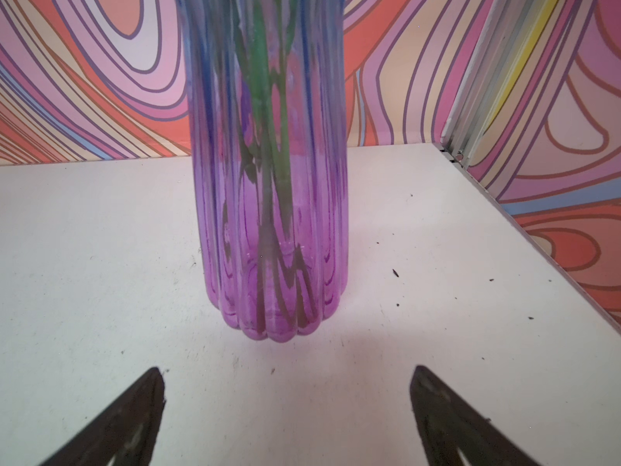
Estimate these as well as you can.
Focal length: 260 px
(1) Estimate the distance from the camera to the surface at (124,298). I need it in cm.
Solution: The surface at (124,298) sits about 19.8 cm away.
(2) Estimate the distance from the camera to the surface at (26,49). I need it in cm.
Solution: The surface at (26,49) sits about 28.7 cm away.
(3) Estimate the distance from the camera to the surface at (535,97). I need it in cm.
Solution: The surface at (535,97) sits about 33.3 cm away.
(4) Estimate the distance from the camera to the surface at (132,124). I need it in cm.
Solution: The surface at (132,124) sits about 35.7 cm away.
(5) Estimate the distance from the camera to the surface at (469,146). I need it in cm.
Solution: The surface at (469,146) sits about 42.4 cm away.
